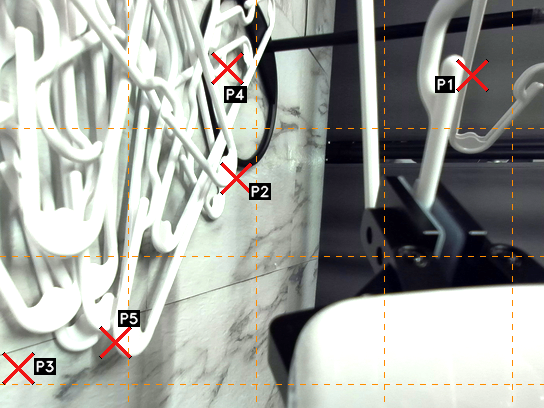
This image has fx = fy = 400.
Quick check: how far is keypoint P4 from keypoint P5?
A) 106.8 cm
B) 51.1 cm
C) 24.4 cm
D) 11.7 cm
C
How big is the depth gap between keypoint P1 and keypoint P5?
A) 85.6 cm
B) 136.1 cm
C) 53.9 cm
C
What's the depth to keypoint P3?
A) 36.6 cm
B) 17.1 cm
B
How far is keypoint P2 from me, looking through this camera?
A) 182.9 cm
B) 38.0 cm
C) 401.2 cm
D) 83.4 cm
B
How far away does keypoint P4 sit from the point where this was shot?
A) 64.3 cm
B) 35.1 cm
B
